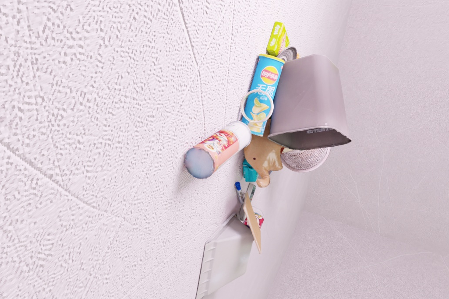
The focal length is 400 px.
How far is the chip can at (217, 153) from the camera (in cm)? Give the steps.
Opposite edges: (187, 170), (250, 130)
True span parallel to the image plane ≈ 16.4 cm
Apparent span = √((250 - 187)² + (170 - 130)²) = 75 px
Distance from the camera = focal length · true span / apparent span = 400 · 16.4 / 75 = 87.5 cm
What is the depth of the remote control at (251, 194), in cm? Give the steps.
Opposite edges: (251, 182), (239, 219)
True span parallel to the image plane ≈ 13.6 cm
Apparent span = √((251 - 239)² + (219 - 182)²) = 39 px
Distance from the camera = focal length · true span / apparent span = 400 · 13.6 / 39 = 139.5 cm
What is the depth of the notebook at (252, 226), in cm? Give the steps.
Opposite edges: (247, 192), (260, 253)
True span parallel to the image plane ≈ 19.9 cm
Apparent span = √((260 - 247)² + (253 - 192)²) = 62 px
Distance from the camera = focal length · true span / apparent span = 400 · 19.9 / 62 = 128.4 cm
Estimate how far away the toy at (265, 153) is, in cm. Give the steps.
Opposite edges: (269, 119), (260, 187)
True span parallel to the image plane ≈ 20.4 cm
Apparent span = √((269 - 260)² + (187 - 119)²) = 69 px
Distance from the camera = focal length · true span / apparent span = 400 · 20.4 / 69 = 118.3 cm
